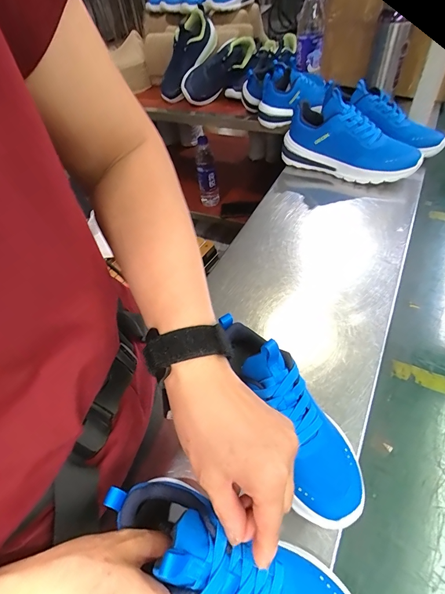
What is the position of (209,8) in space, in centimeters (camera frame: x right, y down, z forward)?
(-3.8, -85.1, 95.8)

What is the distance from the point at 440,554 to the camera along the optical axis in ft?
0.967

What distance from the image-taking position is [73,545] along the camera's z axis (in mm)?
204

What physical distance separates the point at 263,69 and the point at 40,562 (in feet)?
3.469

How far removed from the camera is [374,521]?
316 mm

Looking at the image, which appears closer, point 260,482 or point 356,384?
point 260,482

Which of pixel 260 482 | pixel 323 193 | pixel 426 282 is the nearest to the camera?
pixel 260 482

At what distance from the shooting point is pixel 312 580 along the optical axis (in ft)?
0.773

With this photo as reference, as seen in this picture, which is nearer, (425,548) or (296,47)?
(425,548)

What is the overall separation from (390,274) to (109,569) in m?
0.469

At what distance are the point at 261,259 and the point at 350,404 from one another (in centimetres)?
26.5

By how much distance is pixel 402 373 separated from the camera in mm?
413

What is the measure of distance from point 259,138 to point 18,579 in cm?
127.3

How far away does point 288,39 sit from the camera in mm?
862

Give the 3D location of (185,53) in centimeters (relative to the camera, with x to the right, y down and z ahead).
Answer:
(-10.1, -65.8, 87.8)

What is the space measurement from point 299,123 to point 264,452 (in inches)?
25.61

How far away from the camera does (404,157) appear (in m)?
0.655

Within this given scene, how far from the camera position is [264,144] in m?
1.181

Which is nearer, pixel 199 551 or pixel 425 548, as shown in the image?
pixel 199 551

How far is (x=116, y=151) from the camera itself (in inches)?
9.56

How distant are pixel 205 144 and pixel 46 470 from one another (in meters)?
0.995

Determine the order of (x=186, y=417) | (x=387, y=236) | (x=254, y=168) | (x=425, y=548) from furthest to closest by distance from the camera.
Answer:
(x=254, y=168), (x=387, y=236), (x=425, y=548), (x=186, y=417)

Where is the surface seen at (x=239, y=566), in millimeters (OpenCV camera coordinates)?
(11, 183, 220)
